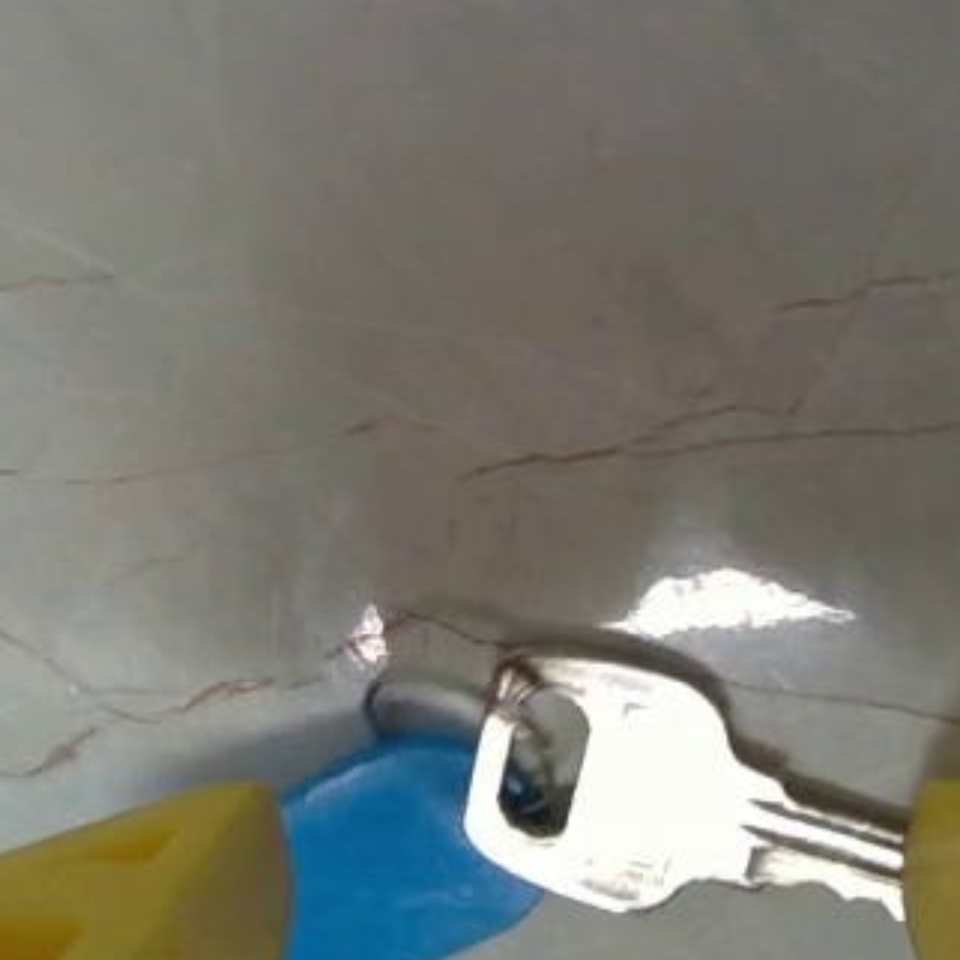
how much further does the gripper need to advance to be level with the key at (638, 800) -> 0.5 centimeters
